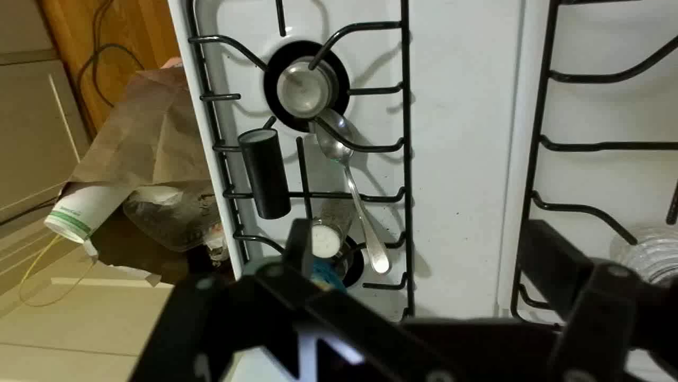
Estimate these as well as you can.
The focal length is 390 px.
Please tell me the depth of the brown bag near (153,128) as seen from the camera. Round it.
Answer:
65 centimetres
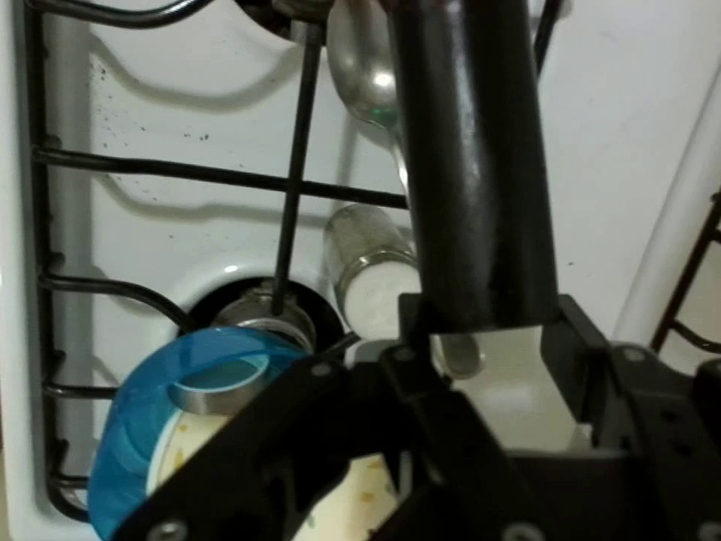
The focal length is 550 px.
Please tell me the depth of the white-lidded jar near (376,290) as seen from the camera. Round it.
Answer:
24 centimetres
